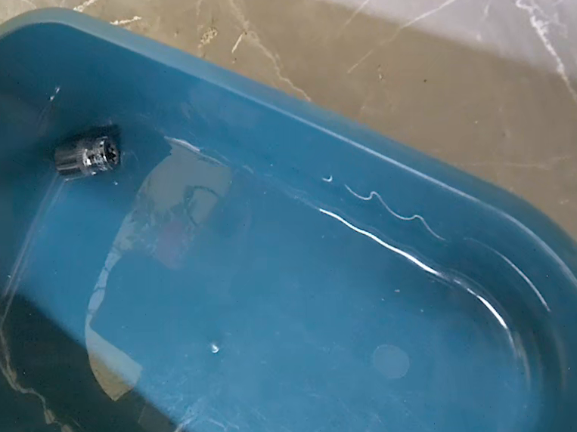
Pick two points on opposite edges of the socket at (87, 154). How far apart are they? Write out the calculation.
Actual size: about 3.2 cm
Edges: (54, 163), (119, 146)
Size in pixels = sqrt((119 - 54)^2 + (163 - 146)^2) = 67 px
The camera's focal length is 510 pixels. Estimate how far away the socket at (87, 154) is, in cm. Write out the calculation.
Depth = focal length * actual size / size in pixels = 510 * 3.2 / 67 = 24.4 cm
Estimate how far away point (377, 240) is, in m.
0.19
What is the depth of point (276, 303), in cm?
20.2
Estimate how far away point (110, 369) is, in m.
0.23
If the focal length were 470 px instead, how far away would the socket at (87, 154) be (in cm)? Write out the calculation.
Depth = focal length * actual size / size in pixels = 470 * 3.2 / 67 = 22.4 cm
